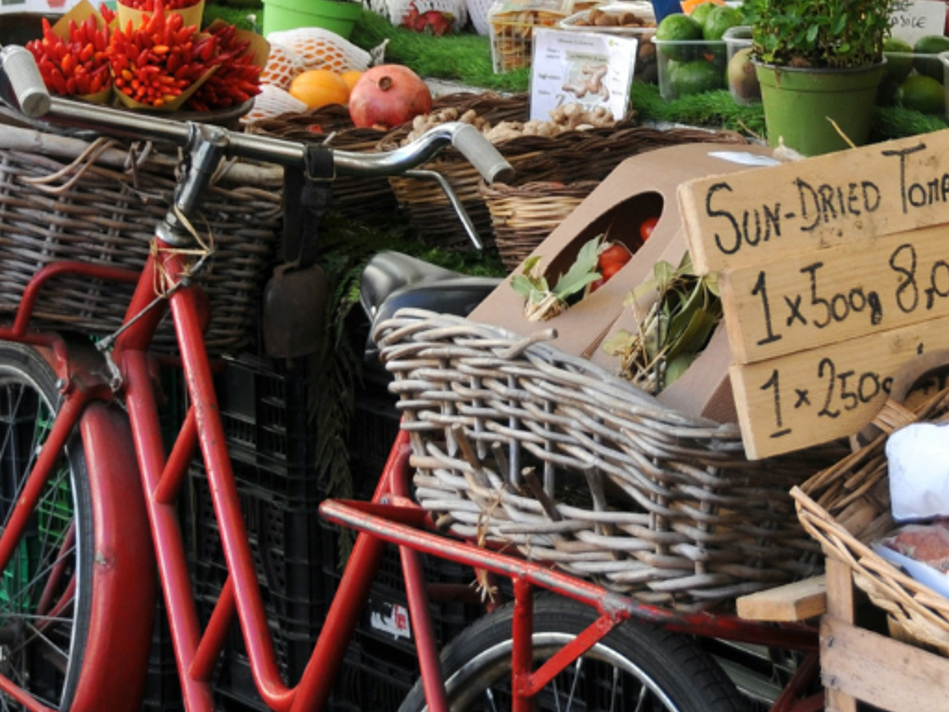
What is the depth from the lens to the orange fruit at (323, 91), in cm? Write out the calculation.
Opposite edges: (289, 92), (349, 83)
Physical size across the line of sight: about 12.9 cm
Apparent size = sqrt((349 - 289)^2 + (92 - 83)^2) = 61 px
Focal length: about 1920 px
Depth = focal length * physical size / apparent size = 1920 * 12.9 / 61 = 406.0 cm
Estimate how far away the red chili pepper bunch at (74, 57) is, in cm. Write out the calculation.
Opposite edges: (34, 58), (109, 59)
Physical size across the line of sight: about 11.9 cm
Apparent size = sqrt((109 - 34)^2 + (59 - 58)^2) = 75 px
Depth = focal length * physical size / apparent size = 1920 * 11.9 / 75 = 304.6 cm
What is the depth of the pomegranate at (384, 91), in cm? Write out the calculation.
Opposite edges: (348, 100), (432, 100)
Physical size across the line of sight: about 16.8 cm
Apparent size = 432 - 348 = 84 px
Depth = focal length * physical size / apparent size = 1920 * 16.8 / 84 = 384.0 cm
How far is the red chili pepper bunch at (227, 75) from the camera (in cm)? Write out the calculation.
Opposite edges: (222, 20), (199, 111)
Physical size across the line of sight: about 15.4 cm
Apparent size = sqrt((222 - 199)^2 + (111 - 20)^2) = 94 px
Depth = focal length * physical size / apparent size = 1920 * 15.4 / 94 = 314.6 cm
